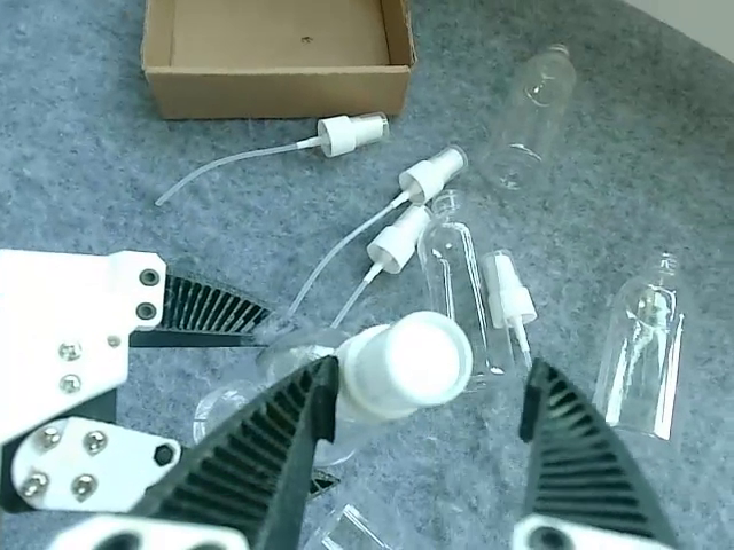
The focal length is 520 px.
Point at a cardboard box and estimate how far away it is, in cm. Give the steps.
Position in the image: (276, 91)
Endpoints: (141, 59), (415, 59)
Size in the image = 415 - 141 = 274 px
Actual size ≈ 15.5 cm
Depth = focal length · actual size / size in the image = 520 · 15.5 / 274 = 29.4 cm
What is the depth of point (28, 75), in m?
0.32
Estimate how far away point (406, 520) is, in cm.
24.4
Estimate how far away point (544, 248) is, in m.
0.31
